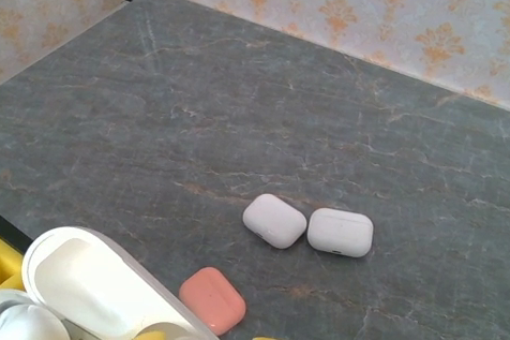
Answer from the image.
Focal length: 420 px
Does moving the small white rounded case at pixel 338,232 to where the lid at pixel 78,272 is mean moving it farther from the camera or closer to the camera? closer
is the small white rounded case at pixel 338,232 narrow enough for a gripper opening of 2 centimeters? no
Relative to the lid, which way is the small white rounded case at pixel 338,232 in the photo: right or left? right
